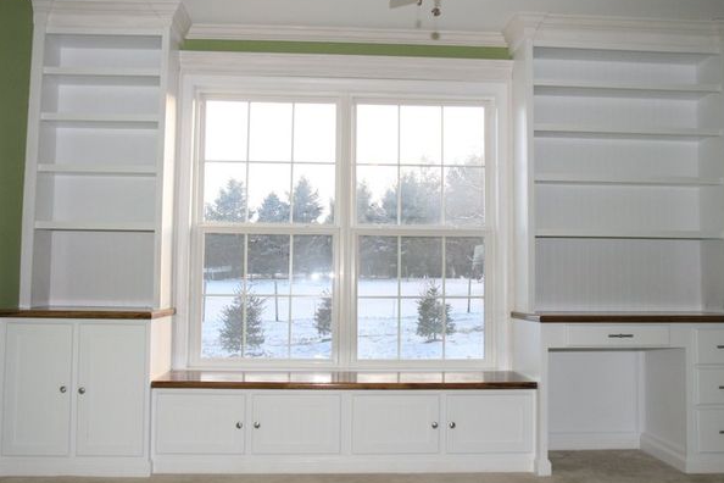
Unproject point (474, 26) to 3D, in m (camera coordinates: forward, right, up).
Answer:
(3.99, 0.70, 1.34)

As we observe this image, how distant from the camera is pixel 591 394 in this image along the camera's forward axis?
405 cm

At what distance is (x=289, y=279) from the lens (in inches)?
159

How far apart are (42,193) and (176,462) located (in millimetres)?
1735

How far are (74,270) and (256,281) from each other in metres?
1.10

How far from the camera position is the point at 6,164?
349 centimetres

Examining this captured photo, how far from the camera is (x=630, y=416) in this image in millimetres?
4070

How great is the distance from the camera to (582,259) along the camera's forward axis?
13.4 feet

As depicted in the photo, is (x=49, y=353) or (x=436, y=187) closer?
(x=49, y=353)

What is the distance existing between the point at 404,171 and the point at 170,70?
60.8 inches

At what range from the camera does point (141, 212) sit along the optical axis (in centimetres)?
395

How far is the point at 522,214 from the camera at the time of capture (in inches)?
153

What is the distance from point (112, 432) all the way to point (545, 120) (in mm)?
3169

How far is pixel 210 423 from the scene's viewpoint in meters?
3.50

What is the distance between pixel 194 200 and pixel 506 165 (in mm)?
1989

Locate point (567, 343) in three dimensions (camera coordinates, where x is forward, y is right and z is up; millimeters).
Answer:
(3552, 1140, -565)

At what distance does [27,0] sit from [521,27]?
9.39ft

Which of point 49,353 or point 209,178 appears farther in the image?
point 209,178

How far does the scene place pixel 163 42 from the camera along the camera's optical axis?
374 cm

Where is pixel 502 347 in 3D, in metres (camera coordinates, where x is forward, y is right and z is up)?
(4.03, 0.89, -0.66)
